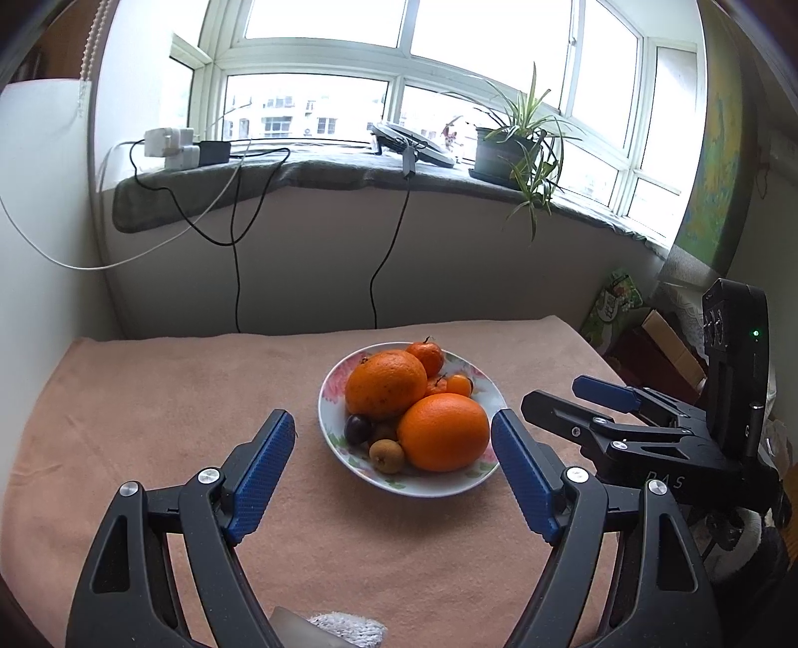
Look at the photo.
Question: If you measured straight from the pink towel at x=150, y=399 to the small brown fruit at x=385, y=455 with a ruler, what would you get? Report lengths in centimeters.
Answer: approximately 25.3 centimeters

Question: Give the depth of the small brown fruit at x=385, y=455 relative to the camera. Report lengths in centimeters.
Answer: approximately 21.3 centimeters

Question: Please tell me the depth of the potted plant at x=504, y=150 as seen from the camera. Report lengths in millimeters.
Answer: approximately 497 millimeters

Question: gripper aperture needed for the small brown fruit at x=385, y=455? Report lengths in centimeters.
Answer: approximately 2.6 centimeters

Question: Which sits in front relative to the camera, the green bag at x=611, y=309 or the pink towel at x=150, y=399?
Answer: the pink towel

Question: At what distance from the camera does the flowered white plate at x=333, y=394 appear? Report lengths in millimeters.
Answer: approximately 273 millimeters

